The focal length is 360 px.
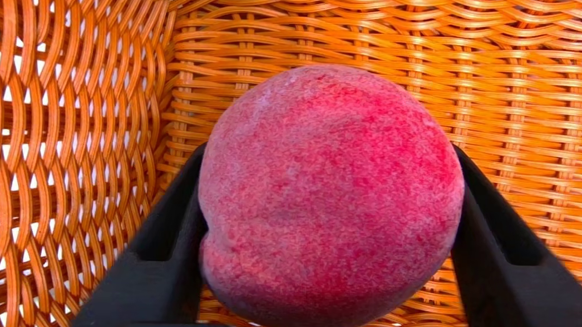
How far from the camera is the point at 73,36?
0.381 ft

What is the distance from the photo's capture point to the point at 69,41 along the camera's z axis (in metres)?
0.116

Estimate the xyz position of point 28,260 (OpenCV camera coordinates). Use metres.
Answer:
(-0.081, 0.030, 0.111)

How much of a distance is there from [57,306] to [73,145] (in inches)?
2.17

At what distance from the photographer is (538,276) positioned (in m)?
0.073

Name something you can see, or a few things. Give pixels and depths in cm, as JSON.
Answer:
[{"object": "peach", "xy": [330, 197], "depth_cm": 7.4}]

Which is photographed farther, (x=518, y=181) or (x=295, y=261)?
(x=518, y=181)

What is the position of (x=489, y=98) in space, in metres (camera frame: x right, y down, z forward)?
(0.087, -0.028, 0.157)

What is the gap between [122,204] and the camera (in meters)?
0.150

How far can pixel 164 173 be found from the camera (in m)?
0.167

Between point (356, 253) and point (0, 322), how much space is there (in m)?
0.105

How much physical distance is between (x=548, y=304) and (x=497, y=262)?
0.012 meters

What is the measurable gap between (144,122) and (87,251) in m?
0.056

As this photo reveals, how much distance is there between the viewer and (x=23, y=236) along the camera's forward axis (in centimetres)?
10.8

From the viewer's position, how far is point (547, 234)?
0.520ft

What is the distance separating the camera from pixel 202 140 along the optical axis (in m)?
0.163

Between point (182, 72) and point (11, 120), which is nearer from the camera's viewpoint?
point (11, 120)

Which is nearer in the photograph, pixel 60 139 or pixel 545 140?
pixel 60 139
